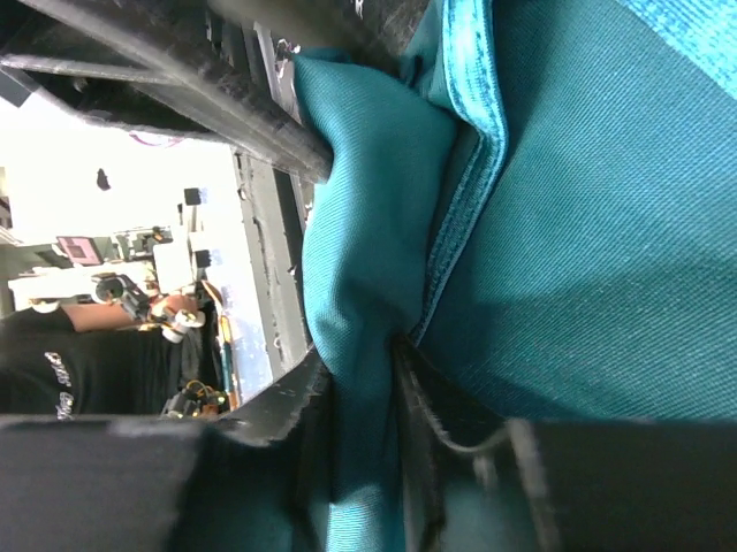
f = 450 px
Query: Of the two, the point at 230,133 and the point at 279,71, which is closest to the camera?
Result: the point at 230,133
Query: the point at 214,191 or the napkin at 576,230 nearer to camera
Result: the napkin at 576,230
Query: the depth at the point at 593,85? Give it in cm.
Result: around 7.8 cm
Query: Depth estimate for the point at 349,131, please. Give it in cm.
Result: around 9.7 cm
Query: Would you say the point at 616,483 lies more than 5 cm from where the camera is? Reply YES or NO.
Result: NO
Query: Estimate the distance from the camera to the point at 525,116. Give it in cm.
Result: around 9.2 cm
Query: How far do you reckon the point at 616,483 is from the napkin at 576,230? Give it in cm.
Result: around 6.4 cm
